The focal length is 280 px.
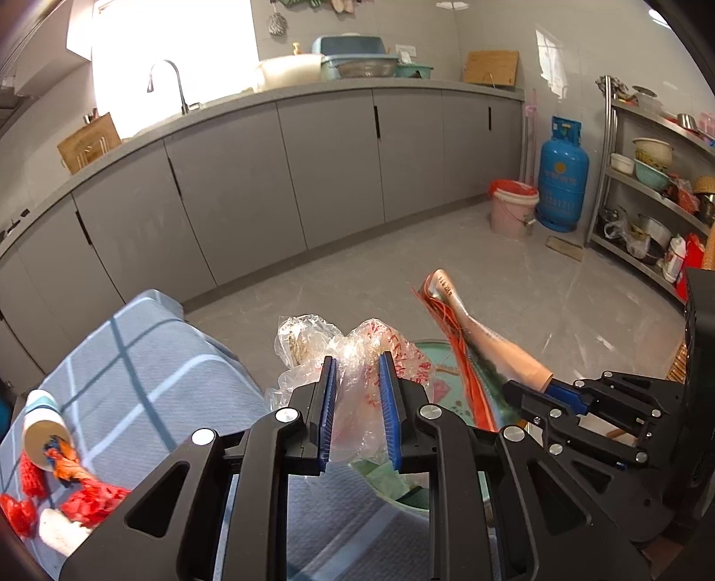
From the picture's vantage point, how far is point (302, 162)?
964 millimetres

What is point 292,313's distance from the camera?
3.296ft

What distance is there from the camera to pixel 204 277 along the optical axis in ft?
3.329

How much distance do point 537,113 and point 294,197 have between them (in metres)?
1.639

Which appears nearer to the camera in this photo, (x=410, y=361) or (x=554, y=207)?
(x=410, y=361)

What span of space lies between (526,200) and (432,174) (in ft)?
1.625

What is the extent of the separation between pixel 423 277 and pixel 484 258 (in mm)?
321

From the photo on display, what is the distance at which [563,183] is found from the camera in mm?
1070

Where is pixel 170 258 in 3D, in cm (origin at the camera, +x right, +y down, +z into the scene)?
(-71.2, -13.7, 89.1)

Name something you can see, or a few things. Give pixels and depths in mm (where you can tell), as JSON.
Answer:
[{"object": "checked table", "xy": [148, 358], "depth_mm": 230}, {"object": "clear plastic bag", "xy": [362, 358]}]

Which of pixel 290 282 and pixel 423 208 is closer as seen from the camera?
pixel 290 282

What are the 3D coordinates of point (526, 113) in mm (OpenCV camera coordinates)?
(1054, -1102, 1171)

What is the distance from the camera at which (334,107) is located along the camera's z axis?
0.889 metres

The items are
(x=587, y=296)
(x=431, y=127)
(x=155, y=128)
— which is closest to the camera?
(x=155, y=128)

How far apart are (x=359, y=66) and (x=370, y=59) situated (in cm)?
6.5

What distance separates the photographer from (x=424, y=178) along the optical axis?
4.183ft

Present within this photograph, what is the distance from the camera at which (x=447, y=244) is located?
125.2cm

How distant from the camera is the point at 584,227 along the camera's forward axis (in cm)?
127.6
